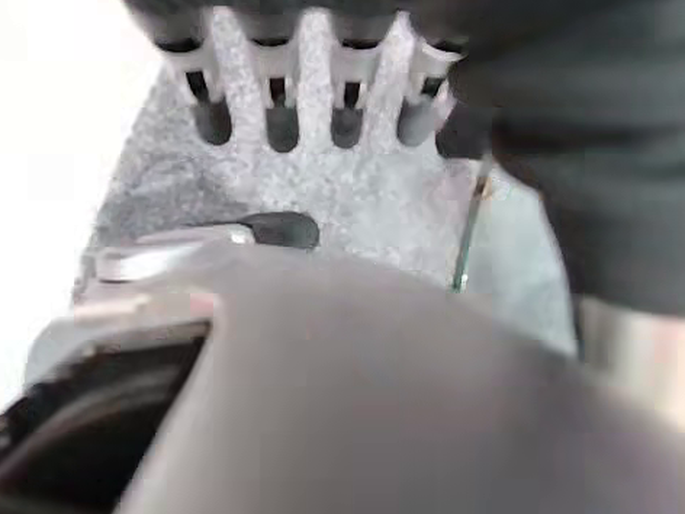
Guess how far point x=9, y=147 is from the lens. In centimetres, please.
~60.4 cm

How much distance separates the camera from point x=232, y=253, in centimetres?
~19.1 cm

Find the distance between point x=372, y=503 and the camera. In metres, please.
~0.076 m

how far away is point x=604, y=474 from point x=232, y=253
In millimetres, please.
~153 mm

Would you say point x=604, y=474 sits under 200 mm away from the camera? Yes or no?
yes

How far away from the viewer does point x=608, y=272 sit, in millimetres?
~66 mm

